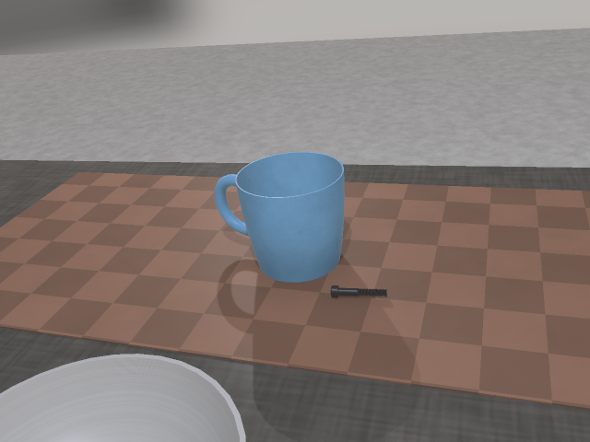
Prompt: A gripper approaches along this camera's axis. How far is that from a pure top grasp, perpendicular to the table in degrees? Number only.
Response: 61

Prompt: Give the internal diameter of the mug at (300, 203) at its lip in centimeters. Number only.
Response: 8.4

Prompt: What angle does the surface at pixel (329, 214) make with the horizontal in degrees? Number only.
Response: 86

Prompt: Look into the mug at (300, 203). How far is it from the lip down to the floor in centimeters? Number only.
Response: 7.7

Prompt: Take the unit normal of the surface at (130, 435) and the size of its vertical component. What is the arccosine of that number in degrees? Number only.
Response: 33

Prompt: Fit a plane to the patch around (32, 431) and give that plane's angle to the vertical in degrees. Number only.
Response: 41

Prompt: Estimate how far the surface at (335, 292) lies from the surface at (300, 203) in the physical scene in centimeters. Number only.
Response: 7.3

